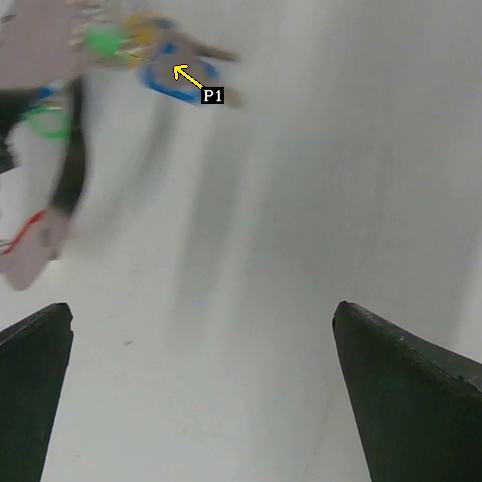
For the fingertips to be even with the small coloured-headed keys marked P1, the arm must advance 19.1 cm.
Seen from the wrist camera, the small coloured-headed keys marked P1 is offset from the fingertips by 1.8 cm left.
